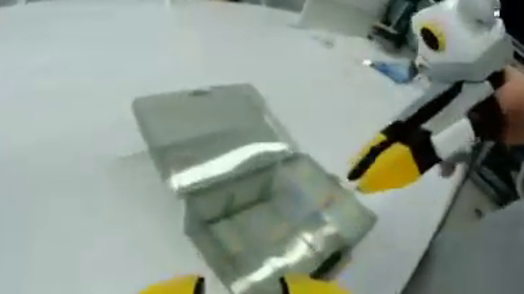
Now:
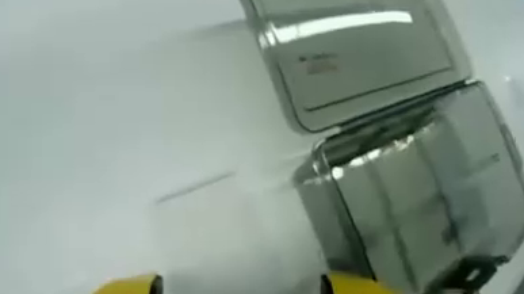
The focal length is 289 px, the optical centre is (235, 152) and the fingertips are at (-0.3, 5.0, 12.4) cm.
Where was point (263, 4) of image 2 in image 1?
[156, 140]
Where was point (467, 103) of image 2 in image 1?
[298, 168]
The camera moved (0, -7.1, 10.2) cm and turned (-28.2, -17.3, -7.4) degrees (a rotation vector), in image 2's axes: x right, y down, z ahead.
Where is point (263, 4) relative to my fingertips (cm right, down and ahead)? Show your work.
In image 1: (156, 140)
Lens distortion: too large to triangulate
Estimated depth ≈ 13.3 cm
Right of the camera ≈ 1.4 cm
Down from the camera ≈ -7.6 cm
From the fingertips = (right, down, depth) - fingertips = (1.4, -7.6, 13.3) - (-0.3, 5.0, 12.4) = (1.7, -12.6, 0.9) cm
Between the fingers? no
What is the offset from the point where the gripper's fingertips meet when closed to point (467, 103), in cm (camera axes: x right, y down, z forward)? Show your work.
In image 1: (298, 168)
Lens distortion: too large to triangulate
Estimated depth ≈ 16.4 cm
Right of the camera ≈ 17.6 cm
Down from the camera ≈ -3.7 cm
From the fingertips = (right, down, depth) - fingertips = (17.6, -3.7, 16.4) - (-0.3, 5.0, 12.4) = (17.9, -8.7, 4.0) cm
Between the fingers? no
